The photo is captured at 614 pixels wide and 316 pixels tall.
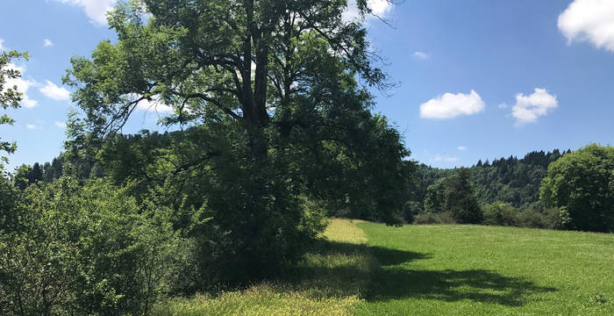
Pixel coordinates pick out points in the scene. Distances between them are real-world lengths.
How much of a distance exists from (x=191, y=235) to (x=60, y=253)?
8.47 meters

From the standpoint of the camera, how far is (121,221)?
29.4ft

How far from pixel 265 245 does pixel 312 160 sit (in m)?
4.78

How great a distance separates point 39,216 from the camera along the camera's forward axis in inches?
303

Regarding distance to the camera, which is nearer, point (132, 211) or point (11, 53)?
point (11, 53)

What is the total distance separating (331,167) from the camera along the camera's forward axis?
1795 cm

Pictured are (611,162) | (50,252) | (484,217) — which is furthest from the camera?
(484,217)

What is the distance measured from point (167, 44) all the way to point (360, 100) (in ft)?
33.9

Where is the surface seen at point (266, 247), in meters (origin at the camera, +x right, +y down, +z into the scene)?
(-1.82, 3.98, 15.98)

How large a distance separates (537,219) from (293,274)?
56.8 metres

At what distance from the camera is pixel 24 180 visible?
7.47 m

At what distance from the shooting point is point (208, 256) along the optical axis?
1534cm

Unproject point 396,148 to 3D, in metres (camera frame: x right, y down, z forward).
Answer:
(4.79, -0.50, 19.20)

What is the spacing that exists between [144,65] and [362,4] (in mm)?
12161

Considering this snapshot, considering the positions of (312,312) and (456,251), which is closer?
(312,312)

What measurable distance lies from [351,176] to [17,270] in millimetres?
13290

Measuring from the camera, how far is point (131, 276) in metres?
8.73

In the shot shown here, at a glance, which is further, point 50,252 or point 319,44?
point 319,44

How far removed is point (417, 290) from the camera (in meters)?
14.4

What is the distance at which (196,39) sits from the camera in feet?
58.6

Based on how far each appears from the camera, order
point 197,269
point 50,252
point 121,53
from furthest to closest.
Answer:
point 121,53 > point 197,269 > point 50,252

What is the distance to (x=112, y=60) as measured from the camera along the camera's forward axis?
19.3 meters

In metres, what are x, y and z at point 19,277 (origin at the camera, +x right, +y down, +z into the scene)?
(-5.46, 2.28, 6.79)
